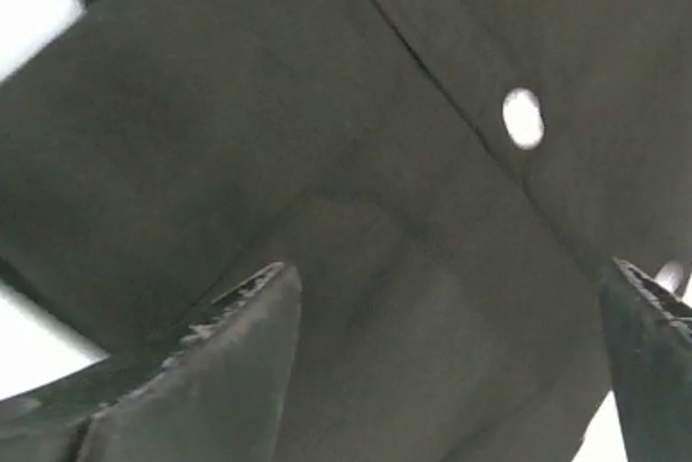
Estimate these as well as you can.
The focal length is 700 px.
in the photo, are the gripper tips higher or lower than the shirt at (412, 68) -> The gripper tips are lower in the photo.
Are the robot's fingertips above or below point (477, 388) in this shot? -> In the shot, the robot's fingertips are above point (477, 388).
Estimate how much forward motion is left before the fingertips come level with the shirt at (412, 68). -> 3.3 inches more.
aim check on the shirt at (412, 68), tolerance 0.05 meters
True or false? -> true
